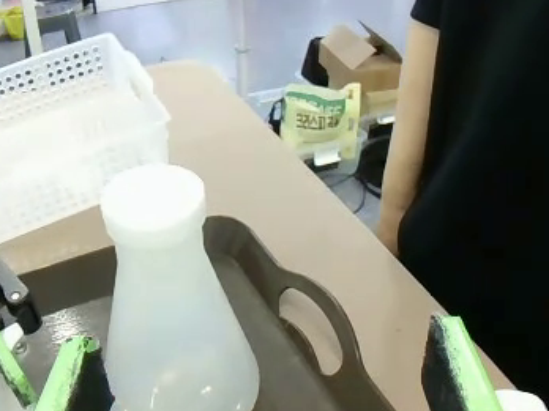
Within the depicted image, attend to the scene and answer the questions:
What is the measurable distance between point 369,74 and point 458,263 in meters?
1.687

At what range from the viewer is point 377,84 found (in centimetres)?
210.4

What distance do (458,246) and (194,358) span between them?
10.68 inches

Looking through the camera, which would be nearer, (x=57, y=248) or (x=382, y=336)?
(x=382, y=336)

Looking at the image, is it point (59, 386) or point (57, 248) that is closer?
point (59, 386)

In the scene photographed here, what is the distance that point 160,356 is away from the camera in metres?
0.291

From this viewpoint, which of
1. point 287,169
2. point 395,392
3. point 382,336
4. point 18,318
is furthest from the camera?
point 287,169

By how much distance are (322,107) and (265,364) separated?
1.618 metres

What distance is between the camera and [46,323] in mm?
424

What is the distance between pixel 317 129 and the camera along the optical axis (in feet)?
6.514

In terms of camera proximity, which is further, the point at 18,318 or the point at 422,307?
the point at 422,307

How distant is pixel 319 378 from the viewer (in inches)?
15.19

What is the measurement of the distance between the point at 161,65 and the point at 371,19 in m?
3.214

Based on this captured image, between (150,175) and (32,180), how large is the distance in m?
0.274

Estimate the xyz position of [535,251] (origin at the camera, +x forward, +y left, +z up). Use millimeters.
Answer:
(403, -198, -34)

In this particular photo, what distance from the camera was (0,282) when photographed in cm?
29.0

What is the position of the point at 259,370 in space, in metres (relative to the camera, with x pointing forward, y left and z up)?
(0.393, 0.010, -0.117)

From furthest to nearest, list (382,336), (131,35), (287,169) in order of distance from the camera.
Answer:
(131,35), (287,169), (382,336)

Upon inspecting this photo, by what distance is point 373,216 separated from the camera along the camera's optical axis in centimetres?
194.6

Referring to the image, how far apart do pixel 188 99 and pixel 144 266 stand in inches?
20.09

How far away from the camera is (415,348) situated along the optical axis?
0.409 meters

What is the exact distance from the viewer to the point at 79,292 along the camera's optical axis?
447mm

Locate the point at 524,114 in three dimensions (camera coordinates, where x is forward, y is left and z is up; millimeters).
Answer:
(377, -178, 65)
